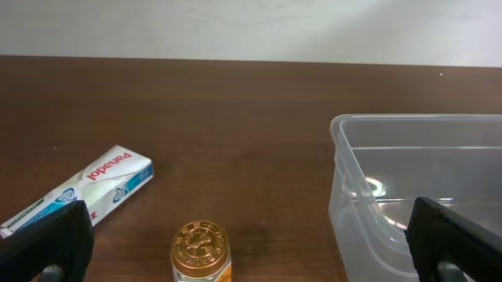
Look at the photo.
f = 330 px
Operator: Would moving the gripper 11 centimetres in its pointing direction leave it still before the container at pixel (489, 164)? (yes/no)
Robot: Yes
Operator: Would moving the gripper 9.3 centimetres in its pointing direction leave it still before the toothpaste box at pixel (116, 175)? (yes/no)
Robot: Yes
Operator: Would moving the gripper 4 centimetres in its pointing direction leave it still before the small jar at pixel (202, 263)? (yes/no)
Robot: Yes
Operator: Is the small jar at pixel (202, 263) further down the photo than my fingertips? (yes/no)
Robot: Yes
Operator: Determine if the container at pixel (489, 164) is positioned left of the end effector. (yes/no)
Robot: No
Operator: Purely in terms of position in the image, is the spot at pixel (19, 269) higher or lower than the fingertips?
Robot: Lower
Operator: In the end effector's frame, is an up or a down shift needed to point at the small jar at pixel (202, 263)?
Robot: Down
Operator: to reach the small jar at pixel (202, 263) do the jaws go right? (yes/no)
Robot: No
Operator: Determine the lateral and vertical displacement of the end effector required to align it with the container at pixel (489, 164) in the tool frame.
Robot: Right by 22.7 centimetres, down by 12.1 centimetres
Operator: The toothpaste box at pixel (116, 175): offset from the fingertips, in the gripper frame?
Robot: Left by 13.1 centimetres, down by 12.9 centimetres, forward by 17.7 centimetres
